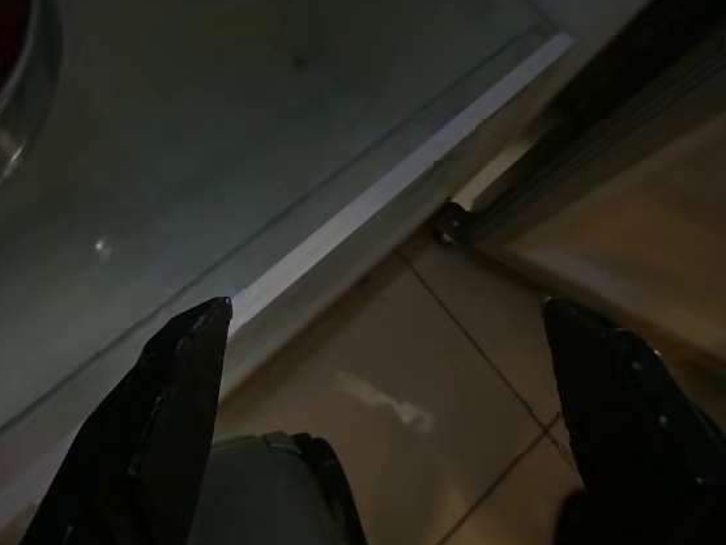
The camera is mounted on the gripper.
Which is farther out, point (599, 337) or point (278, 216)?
Point (278, 216)
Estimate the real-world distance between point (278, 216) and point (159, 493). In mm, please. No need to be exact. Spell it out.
Two hundred forty-one millimetres
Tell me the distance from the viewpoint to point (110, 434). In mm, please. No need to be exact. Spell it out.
Seventy-one millimetres
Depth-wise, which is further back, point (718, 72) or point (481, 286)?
Point (481, 286)
